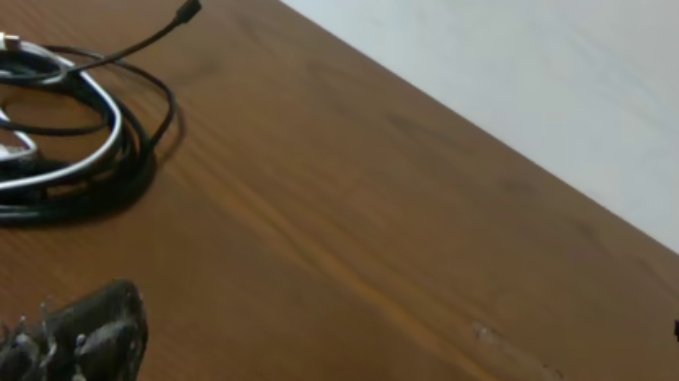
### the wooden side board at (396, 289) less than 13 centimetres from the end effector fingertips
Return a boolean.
False

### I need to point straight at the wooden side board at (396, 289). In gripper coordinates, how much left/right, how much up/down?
Left 0.8 centimetres; down 16.3 centimetres

